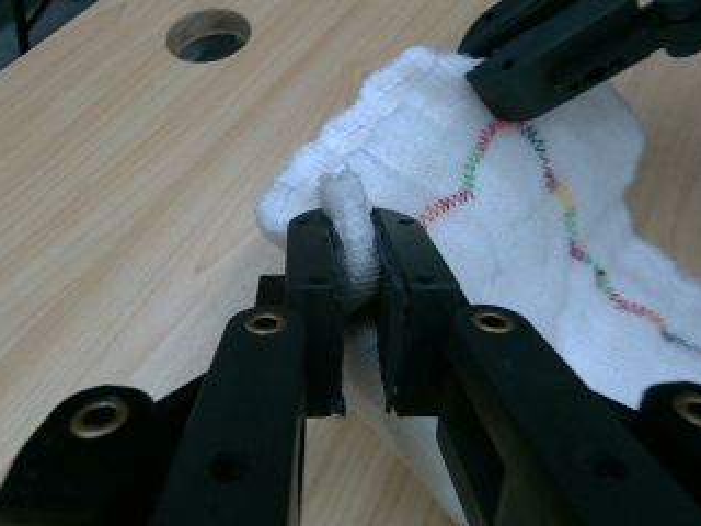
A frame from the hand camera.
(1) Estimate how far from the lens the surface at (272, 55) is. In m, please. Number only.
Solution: 0.262
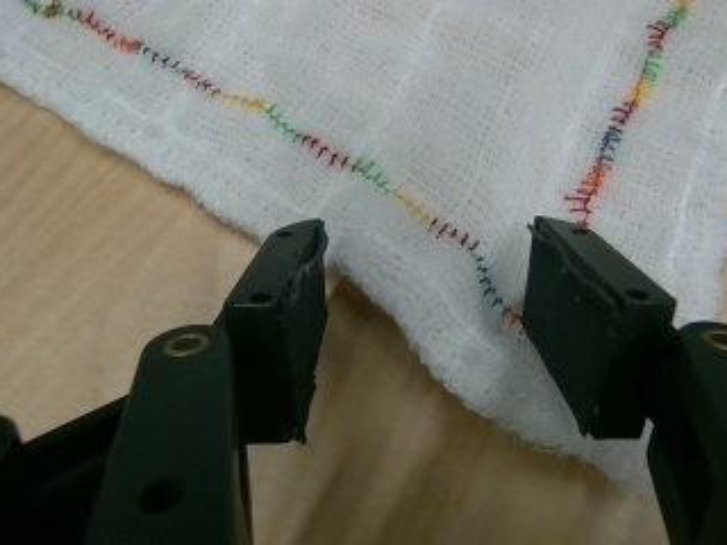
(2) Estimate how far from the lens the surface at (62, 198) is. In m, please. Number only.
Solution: 0.124
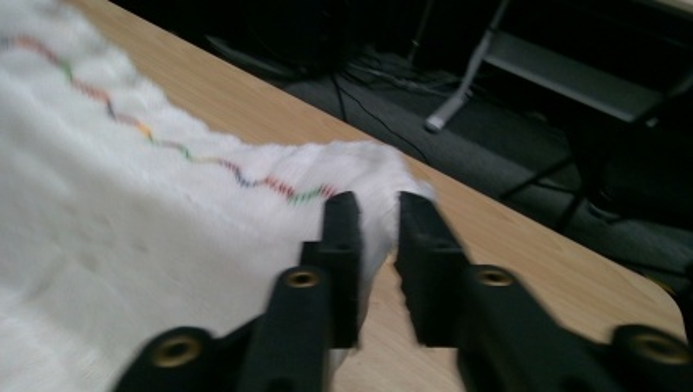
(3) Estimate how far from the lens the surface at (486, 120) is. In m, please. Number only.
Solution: 1.901
